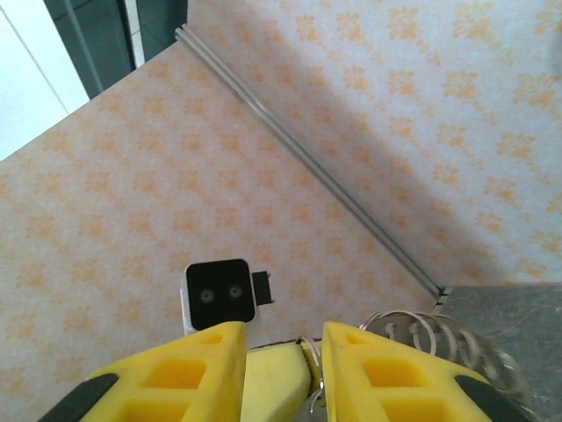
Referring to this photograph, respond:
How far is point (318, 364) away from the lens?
4.97 inches

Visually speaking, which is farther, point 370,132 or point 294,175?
point 294,175

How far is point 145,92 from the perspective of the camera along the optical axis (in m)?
0.81

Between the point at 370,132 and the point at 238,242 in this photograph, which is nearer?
the point at 370,132

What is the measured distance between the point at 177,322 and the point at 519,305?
0.69 metres

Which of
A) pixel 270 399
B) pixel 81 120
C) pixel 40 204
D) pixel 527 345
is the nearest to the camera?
pixel 270 399

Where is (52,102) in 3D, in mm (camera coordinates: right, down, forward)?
(-1627, -740, 2381)

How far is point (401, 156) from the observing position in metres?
0.69

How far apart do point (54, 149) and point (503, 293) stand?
3.274 feet

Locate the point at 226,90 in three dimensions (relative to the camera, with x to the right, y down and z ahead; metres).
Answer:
(-0.147, -0.301, 0.875)

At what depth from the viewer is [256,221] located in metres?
0.83

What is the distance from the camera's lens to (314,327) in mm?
817

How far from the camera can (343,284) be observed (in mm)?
861

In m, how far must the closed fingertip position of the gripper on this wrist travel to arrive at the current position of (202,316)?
0.13

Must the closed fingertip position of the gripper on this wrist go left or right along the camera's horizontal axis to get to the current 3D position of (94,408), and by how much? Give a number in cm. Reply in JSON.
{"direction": "left", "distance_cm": 3.1}

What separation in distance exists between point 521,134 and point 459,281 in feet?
1.53

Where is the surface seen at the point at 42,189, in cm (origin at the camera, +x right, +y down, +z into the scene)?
(-50.2, -3.9, 70.5)

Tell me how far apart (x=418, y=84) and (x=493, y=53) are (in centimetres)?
11.9

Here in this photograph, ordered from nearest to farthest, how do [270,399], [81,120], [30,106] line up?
1. [270,399]
2. [81,120]
3. [30,106]

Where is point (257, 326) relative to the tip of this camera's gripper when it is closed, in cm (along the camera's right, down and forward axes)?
(-1.7, 3.9, 12.3)

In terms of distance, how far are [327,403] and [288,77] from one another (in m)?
0.74

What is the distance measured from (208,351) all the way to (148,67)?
896 millimetres

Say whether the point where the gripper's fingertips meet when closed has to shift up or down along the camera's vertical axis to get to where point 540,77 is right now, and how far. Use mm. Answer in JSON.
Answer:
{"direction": "up", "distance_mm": 198}

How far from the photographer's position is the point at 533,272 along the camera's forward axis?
2.162 ft

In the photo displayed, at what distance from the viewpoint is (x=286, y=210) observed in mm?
857

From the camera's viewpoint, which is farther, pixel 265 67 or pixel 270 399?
pixel 265 67

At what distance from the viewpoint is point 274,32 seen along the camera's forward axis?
0.68 m
